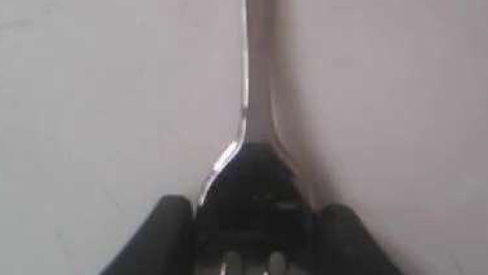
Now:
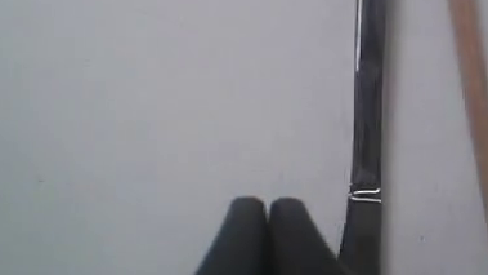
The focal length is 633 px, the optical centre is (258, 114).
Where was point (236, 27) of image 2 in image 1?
out of view
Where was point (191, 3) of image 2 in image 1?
out of view
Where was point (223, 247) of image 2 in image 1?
on the gripper
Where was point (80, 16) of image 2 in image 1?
out of view
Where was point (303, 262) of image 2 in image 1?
on the gripper
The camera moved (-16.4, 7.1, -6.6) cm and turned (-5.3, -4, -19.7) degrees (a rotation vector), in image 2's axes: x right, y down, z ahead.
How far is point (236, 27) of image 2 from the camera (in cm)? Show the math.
Match in image 1: out of view, so can't triangulate
Estimated depth ≈ 21.7 cm
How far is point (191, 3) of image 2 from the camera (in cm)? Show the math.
Match in image 1: out of view, so can't triangulate
Estimated depth ≈ 21.7 cm
